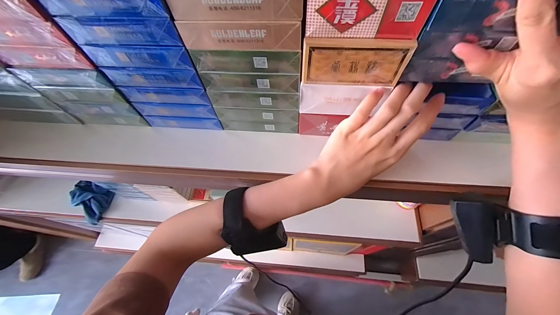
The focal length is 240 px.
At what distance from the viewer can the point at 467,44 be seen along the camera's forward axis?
17.9 centimetres

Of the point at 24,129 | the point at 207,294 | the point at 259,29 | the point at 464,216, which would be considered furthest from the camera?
the point at 207,294

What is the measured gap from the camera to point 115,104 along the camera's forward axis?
0.287m

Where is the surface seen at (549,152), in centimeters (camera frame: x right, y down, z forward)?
(22.5, -0.4, 19.8)

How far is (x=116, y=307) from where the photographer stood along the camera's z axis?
20.1 cm

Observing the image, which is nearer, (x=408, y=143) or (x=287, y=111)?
(x=408, y=143)

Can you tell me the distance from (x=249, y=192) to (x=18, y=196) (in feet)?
3.126

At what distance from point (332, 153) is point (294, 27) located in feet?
0.411

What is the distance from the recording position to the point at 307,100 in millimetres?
257

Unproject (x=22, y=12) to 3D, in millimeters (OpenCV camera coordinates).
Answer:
(-199, -112, 183)

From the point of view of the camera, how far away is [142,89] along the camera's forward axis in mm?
266

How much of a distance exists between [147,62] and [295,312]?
1.240 metres

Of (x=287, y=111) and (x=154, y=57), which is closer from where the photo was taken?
(x=154, y=57)

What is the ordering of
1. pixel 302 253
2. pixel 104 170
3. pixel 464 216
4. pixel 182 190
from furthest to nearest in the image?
1. pixel 302 253
2. pixel 182 190
3. pixel 104 170
4. pixel 464 216

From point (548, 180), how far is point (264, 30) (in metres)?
0.269

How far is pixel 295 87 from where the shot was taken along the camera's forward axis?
0.243 m

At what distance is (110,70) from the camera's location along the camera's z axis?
242 mm

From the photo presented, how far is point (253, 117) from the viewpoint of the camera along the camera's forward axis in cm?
29.1

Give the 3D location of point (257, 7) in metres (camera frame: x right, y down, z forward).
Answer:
(-0.017, -0.110, 0.174)

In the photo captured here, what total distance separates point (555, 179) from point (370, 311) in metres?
1.232

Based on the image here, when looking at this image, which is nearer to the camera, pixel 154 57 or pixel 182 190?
pixel 154 57

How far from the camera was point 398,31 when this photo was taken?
0.183m

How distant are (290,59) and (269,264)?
44.89 inches
